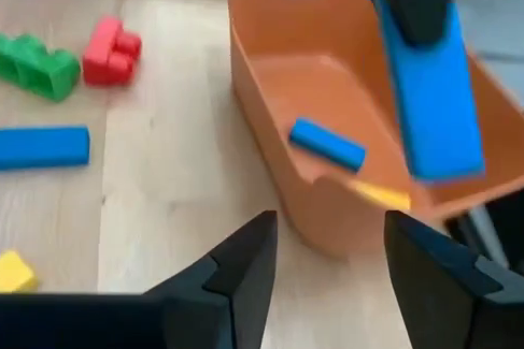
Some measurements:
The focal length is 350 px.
Input: If someone wants to set a spoon beside the green block at <43, 72> on the side opposite the gripper, which side, right or left, in the camera's view should they use?
A) right
B) left
Output: B) left
Input: Cropping slivers off the image's lower edge, which object is lost sooner, the green block at <43, 72> or the blue block at <24, 147>?
A) the green block
B) the blue block
Output: B) the blue block
Input: Trimming the image from the top edge downward, which of the blue block at <24, 147> or the green block at <43, 72> stays visible longer?
A) the blue block
B) the green block
Output: A) the blue block
